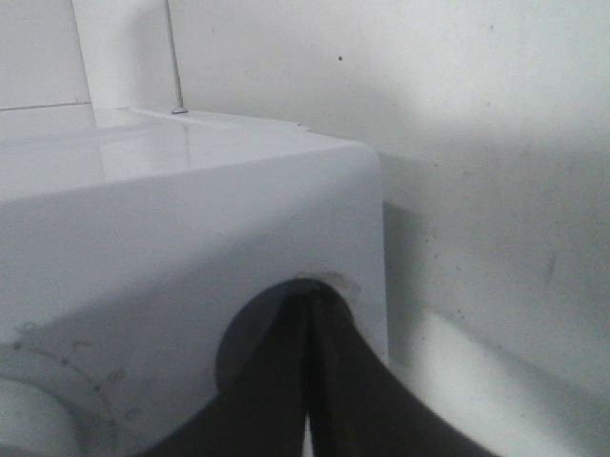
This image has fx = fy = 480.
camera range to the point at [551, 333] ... 10.0 cm.
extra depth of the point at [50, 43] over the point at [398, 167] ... 66.6 cm.
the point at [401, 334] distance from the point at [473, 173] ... 6.2 cm.
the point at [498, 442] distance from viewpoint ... 12.0 cm.
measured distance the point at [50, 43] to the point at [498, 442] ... 89.3 cm.
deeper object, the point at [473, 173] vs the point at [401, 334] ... The point at [401, 334].
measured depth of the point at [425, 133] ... 12.2 cm.
